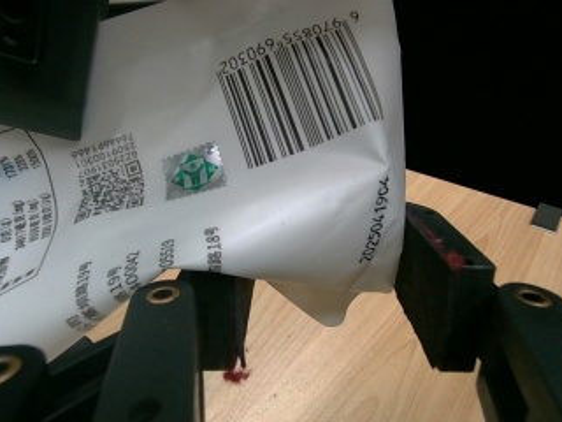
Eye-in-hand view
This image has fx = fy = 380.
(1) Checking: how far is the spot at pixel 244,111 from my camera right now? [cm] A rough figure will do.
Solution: 7 centimeters
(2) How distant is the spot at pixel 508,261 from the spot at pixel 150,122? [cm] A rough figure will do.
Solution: 31 centimeters
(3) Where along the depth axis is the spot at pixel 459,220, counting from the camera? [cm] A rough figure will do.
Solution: 35 centimeters
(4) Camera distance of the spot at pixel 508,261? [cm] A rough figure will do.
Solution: 30 centimeters
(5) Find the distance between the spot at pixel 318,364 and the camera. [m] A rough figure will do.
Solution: 0.22 meters
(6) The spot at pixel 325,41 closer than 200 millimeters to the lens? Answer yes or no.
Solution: yes
